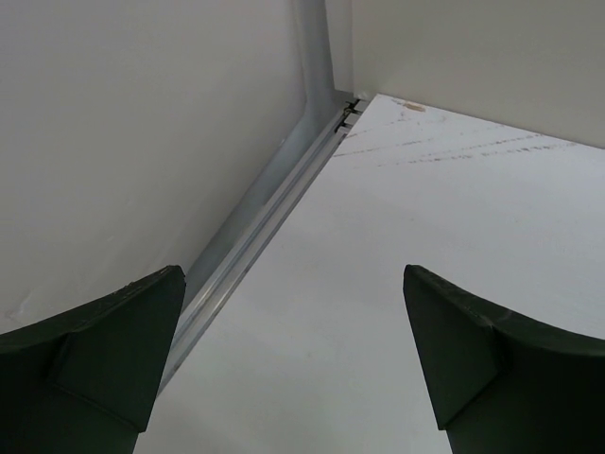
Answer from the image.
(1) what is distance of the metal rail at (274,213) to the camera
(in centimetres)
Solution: about 43.4 centimetres
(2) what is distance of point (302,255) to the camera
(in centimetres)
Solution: about 39.4 centimetres
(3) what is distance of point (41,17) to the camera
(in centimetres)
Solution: about 23.1 centimetres
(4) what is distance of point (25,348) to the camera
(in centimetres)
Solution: about 7.0 centimetres
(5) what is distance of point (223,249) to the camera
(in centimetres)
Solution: about 47.4 centimetres
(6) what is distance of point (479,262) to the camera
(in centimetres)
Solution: about 35.8 centimetres
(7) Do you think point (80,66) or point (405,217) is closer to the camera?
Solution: point (80,66)
